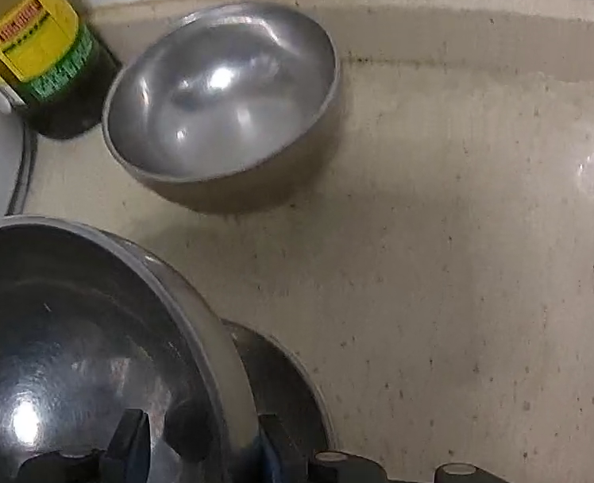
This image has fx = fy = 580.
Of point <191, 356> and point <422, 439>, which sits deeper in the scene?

Point <422, 439>, by depth.

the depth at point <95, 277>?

That's 0.140m.

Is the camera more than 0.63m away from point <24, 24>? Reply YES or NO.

NO

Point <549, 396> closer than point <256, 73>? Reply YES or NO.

YES

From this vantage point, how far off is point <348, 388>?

Estimated at 0.239m.

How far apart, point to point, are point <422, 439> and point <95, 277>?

Somewhere around 0.146m.

